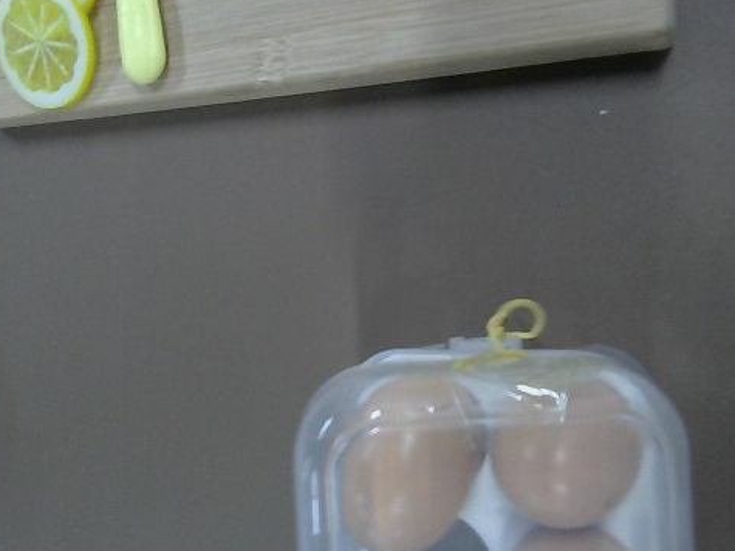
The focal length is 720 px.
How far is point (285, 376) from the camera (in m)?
0.30
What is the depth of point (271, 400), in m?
0.30
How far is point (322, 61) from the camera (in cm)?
27.0
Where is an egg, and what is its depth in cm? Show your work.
Location: (415, 458)
Endpoints: (351, 443), (468, 489)
Span in pixels = √((468 - 351)² + (489 - 443)²) = 126 px
Real span ≈ 3.7 cm
Depth = focal length × real span / span in pixels = 720 × 3.7 / 126 = 21.1 cm
